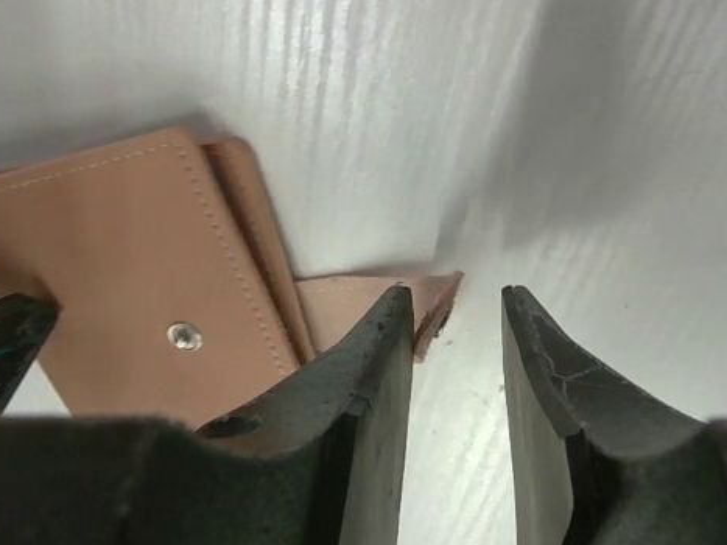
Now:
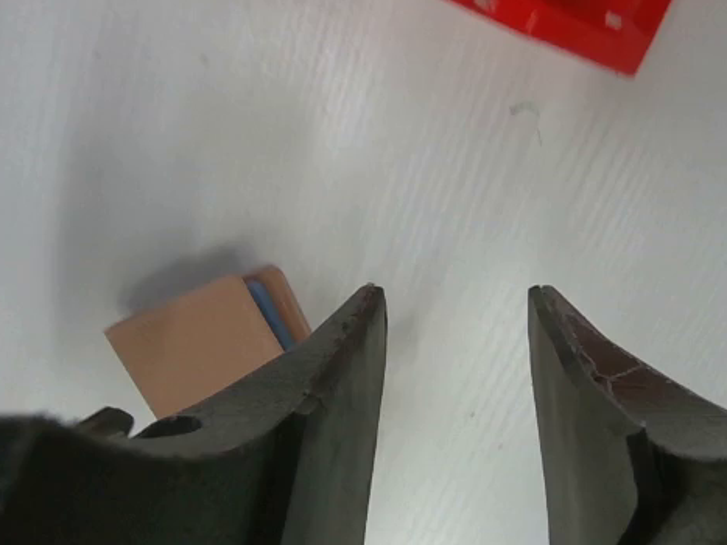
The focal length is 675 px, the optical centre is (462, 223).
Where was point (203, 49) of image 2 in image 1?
out of view
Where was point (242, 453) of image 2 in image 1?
on the gripper
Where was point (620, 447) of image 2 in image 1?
on the gripper
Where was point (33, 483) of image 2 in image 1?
on the gripper
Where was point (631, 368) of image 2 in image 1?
on the gripper
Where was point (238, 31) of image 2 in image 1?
out of view
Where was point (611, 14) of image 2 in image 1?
out of view
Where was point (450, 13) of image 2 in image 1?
out of view
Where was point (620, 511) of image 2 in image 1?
on the gripper
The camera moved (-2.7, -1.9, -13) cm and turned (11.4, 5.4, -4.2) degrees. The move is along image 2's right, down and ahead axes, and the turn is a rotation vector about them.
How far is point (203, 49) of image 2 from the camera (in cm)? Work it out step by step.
Same point in image 1: out of view, so can't triangulate
Estimated depth ≈ 25.6 cm
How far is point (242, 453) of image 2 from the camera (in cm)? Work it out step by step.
Same point in image 1: it moves with the camera, so can't triangulate
Estimated depth ≈ 5.8 cm
